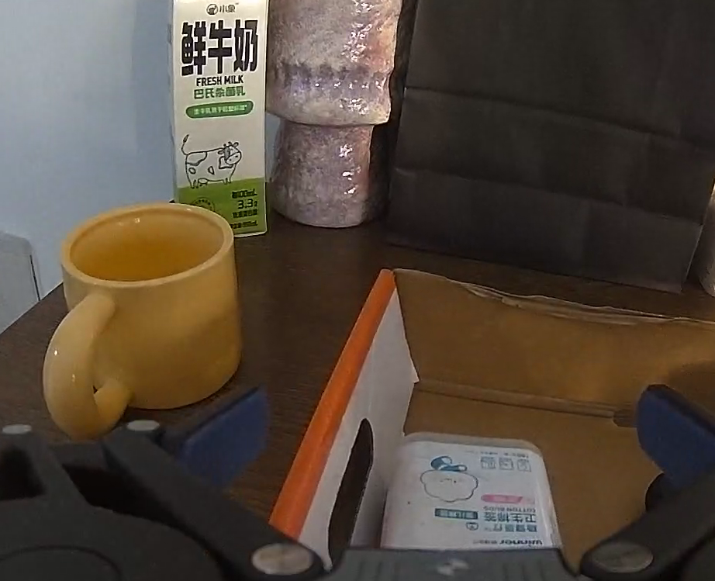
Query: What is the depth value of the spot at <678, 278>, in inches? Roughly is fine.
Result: 17 inches, roughly.
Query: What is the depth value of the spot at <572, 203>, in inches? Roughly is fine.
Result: 17 inches, roughly.
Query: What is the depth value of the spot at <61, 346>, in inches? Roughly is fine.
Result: 9 inches, roughly.
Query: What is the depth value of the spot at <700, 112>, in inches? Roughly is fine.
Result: 14 inches, roughly.
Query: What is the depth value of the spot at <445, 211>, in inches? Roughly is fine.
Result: 18 inches, roughly.
